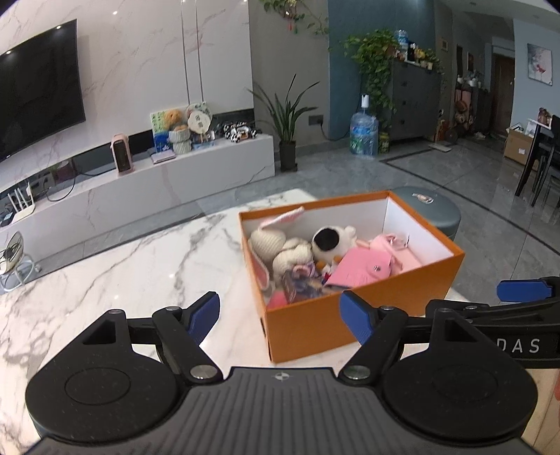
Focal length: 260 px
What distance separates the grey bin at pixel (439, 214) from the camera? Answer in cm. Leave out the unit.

63.1

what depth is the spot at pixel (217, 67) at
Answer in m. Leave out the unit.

1.506

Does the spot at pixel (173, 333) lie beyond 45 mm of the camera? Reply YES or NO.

YES.

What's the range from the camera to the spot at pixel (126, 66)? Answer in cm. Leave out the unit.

116.7

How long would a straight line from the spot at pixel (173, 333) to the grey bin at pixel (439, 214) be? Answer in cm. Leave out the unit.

73.3

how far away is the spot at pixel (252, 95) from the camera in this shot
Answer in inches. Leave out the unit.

68.9

